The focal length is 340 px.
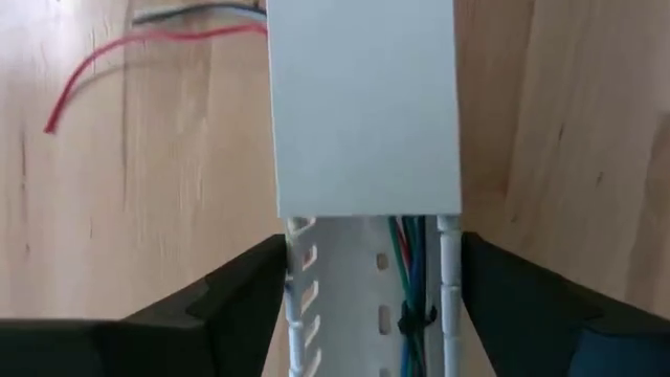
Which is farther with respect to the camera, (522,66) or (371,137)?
(522,66)

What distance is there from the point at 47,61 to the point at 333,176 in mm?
174

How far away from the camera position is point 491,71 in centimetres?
12.3

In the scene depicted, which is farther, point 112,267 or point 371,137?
point 112,267

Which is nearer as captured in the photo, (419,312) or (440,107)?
(440,107)

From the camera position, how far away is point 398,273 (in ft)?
0.417

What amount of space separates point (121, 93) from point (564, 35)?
18.6 centimetres

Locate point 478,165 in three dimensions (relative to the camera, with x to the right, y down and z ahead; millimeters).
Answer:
(53, -10, 126)

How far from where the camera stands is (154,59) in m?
0.153

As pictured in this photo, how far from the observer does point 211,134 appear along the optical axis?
150 millimetres

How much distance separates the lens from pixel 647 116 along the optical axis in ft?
0.372

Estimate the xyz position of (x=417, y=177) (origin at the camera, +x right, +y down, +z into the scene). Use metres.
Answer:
(0.020, -0.003, 0.084)

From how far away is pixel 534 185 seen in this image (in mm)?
123

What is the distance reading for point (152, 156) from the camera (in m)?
0.158

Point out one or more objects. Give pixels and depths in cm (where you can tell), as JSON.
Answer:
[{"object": "white slotted channel", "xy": [365, 304], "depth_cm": 12.9}, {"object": "flat white cover", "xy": [364, 105], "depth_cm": 8.6}, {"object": "dark tie", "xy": [416, 316]}]

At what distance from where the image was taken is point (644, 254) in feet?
0.383

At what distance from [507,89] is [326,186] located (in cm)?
8.1

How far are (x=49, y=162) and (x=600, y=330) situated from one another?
0.226 metres
